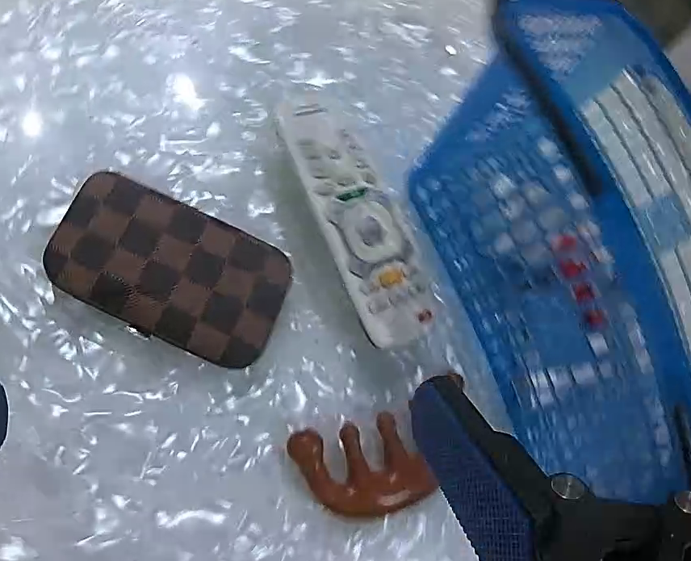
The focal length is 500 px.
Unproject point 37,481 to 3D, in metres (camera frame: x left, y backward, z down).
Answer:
(0.133, -0.181, 0.097)

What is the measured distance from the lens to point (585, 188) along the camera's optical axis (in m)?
0.176

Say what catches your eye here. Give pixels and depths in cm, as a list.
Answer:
- white remote control [356,219]: 25.5 cm
- brown checkered case [166,268]: 21.3 cm

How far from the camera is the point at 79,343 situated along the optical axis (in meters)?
0.207

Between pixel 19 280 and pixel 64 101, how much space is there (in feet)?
0.358

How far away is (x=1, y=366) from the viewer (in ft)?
0.613

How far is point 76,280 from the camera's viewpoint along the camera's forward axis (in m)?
0.196

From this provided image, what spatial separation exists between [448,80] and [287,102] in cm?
15.8

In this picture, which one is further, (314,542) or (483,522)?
(314,542)

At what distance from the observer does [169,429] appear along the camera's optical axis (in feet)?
0.702

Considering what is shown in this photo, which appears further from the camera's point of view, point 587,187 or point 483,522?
point 587,187

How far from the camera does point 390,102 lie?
328 mm

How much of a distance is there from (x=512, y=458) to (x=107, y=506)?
18.8 cm

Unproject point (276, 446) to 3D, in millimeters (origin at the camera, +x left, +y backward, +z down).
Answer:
(31, -233, 82)

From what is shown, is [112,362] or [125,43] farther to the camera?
[125,43]

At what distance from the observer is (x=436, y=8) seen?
15.31 inches

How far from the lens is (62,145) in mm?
227

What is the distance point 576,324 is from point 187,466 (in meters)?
0.191
